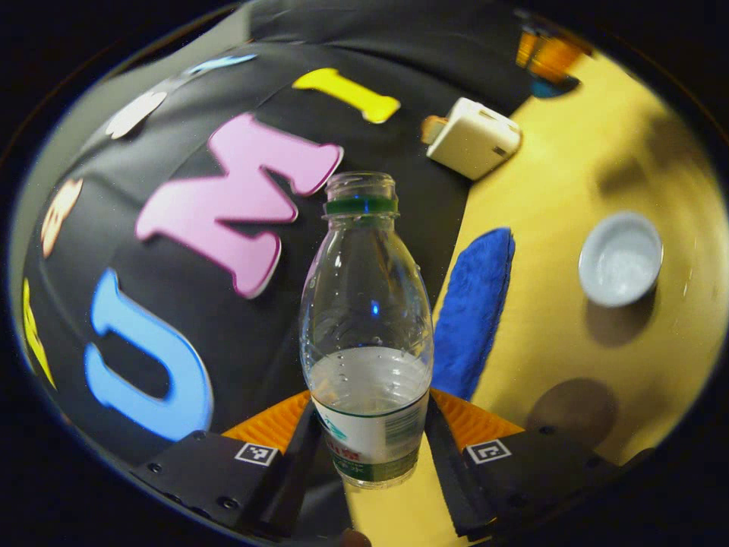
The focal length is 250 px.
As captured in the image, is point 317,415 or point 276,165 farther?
point 276,165

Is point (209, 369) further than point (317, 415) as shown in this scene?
Yes

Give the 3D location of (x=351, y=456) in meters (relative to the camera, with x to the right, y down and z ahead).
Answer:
(-0.007, 0.110, 0.096)

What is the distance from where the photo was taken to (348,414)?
8.8 cm

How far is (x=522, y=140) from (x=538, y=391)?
55.4 cm

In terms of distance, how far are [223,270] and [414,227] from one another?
0.369 m

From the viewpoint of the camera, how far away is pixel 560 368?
149 millimetres

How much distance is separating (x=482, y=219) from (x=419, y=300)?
1.458ft

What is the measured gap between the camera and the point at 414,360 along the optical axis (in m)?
0.093

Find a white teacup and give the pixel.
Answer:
[621, 257]

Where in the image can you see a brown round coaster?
[572, 409]

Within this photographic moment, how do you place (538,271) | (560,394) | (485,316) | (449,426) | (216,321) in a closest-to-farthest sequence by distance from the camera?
(449,426)
(560,394)
(538,271)
(485,316)
(216,321)

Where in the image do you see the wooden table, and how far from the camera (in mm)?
(560, 358), 156 mm

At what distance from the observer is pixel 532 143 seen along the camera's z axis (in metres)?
0.344

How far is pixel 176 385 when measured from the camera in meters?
0.272

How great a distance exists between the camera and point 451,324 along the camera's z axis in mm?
351

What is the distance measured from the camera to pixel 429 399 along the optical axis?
120mm

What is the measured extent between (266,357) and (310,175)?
37.0 centimetres

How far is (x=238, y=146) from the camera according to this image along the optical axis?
15.04 inches

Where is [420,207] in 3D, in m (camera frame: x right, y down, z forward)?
(0.119, -0.162, 0.504)
